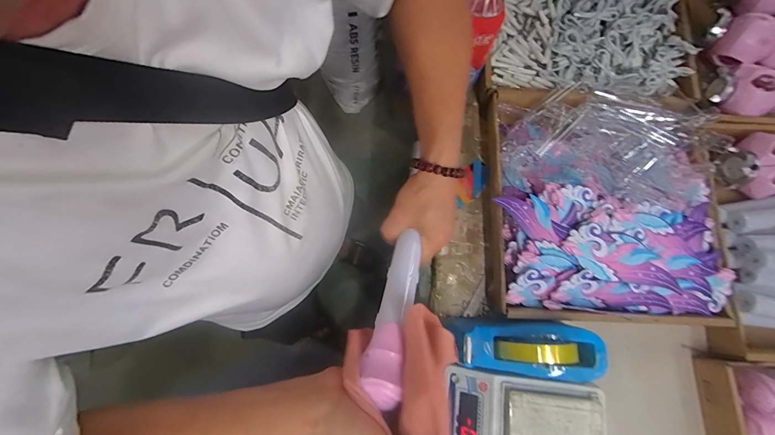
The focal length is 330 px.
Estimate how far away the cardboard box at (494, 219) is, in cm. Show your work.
Edges: (488, 302), (729, 302)
Actual span ≈ 38.9 cm
Span in pixels = 729 − 488 = 241 px
Distance from the camera = focal length × actual span ÷ span in pixels = 330 × 38.9 ÷ 241 = 53.3 cm
